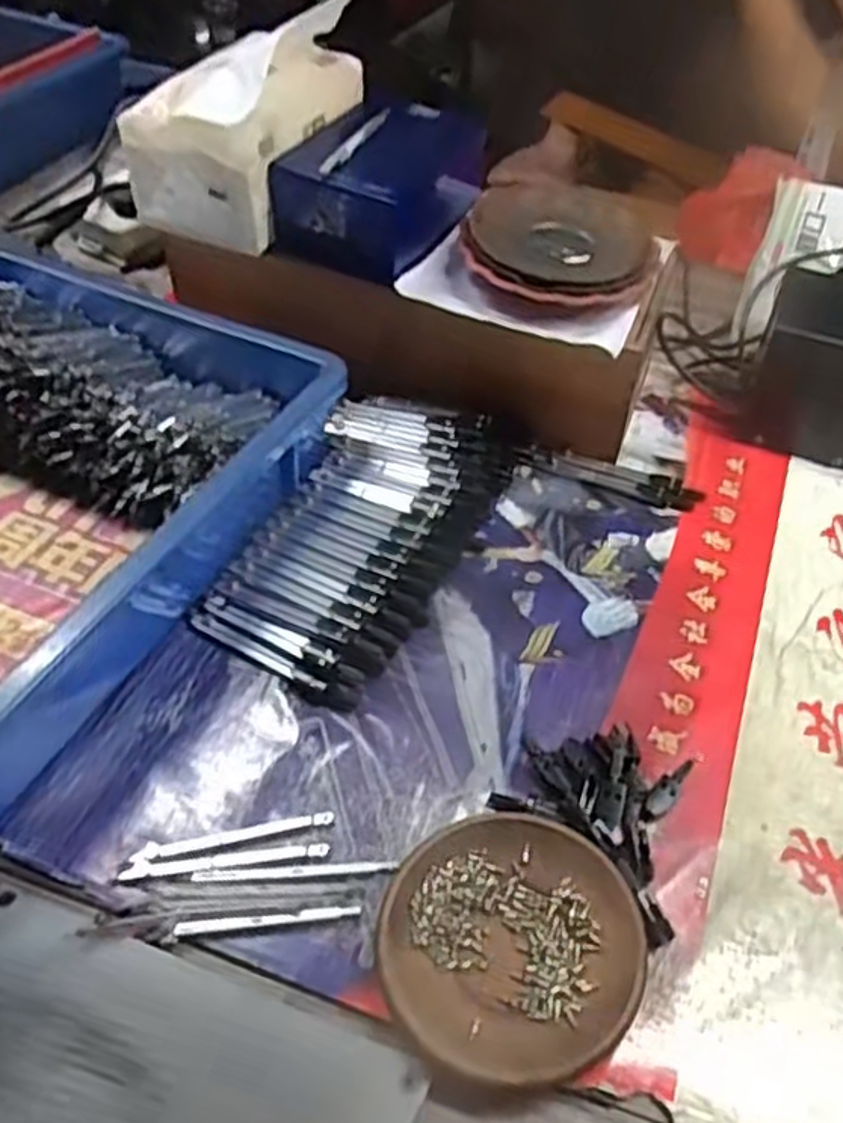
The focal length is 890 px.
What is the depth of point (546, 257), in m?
0.59
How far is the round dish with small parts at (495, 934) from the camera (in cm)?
40.0
